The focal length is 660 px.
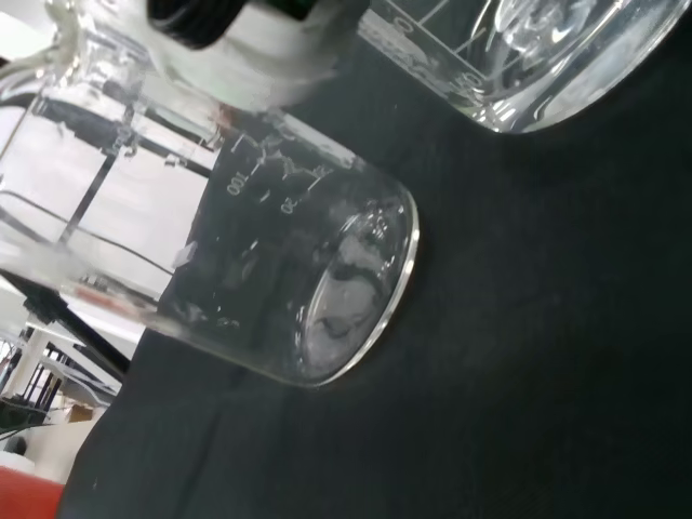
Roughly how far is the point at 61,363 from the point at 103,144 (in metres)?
3.47

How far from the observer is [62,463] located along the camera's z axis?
1.814 ft

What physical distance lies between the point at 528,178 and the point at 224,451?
133mm

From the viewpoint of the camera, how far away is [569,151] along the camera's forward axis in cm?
12.9

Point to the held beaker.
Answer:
[270, 260]

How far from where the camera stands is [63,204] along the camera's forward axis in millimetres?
134

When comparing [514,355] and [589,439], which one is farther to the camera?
[514,355]

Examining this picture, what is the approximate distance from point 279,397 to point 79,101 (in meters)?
0.10

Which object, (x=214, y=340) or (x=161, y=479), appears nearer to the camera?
(x=214, y=340)

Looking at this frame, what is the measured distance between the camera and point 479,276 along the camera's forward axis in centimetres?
13.6

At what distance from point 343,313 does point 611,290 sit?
7.6 centimetres

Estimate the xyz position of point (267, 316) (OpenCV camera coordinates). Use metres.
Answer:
(-0.020, 0.014, 0.160)

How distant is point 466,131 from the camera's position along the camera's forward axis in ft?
0.56

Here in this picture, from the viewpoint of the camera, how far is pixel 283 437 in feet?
0.59

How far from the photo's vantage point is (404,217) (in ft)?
0.55

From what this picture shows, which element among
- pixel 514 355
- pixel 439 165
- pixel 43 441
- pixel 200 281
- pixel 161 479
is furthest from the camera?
pixel 43 441

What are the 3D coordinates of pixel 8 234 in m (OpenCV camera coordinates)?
(-0.068, -0.005, 0.133)

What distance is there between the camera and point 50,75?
0.12 meters
